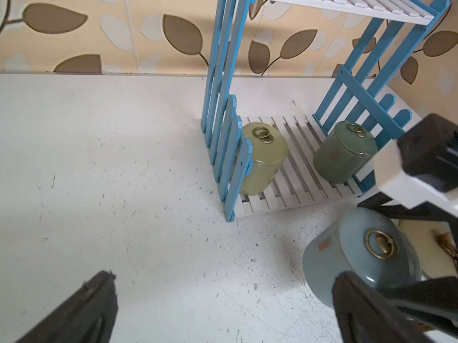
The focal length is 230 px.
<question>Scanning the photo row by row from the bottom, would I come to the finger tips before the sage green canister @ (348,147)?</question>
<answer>Yes.</answer>
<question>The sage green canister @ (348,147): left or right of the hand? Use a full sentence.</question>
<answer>Compared with the jaws, the sage green canister @ (348,147) is off to the right.</answer>
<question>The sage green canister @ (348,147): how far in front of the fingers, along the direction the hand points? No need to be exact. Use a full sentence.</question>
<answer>In the pointing direction, the distance still to close between the jaws and the sage green canister @ (348,147) is 11 inches.</answer>
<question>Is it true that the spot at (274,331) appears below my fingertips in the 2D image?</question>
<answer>Yes.</answer>
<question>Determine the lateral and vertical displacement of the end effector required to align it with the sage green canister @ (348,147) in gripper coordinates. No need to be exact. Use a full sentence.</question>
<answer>To center the sage green canister @ (348,147) on the tool axis, the gripper moves 8 inches to the right and 3 inches down.</answer>
